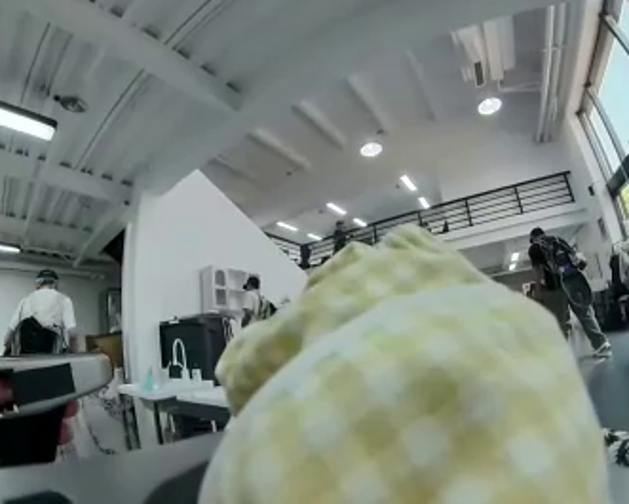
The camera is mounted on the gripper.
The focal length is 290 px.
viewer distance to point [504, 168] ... 598 centimetres.
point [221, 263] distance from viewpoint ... 482 centimetres.
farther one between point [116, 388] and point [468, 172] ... Point [468, 172].
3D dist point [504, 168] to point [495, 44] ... 293 centimetres.
